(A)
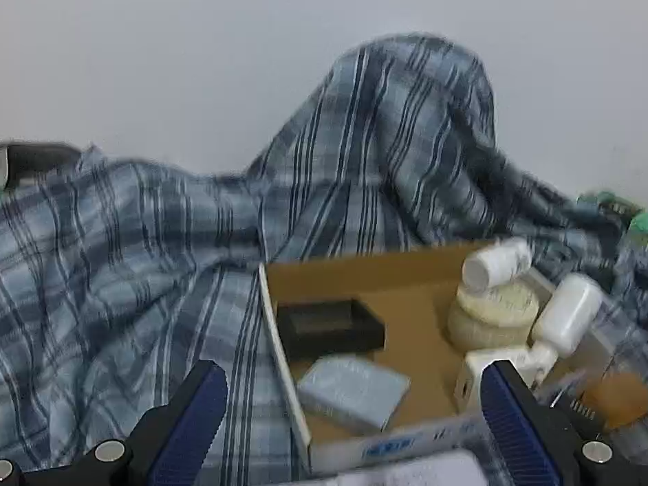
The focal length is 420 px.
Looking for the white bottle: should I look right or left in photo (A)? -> right
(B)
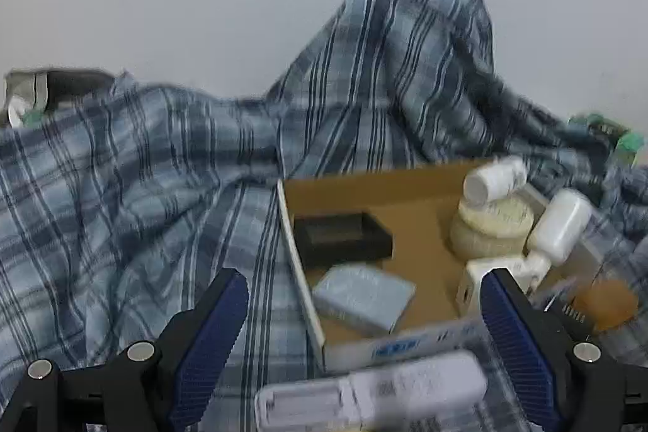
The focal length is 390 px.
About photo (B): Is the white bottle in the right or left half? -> right
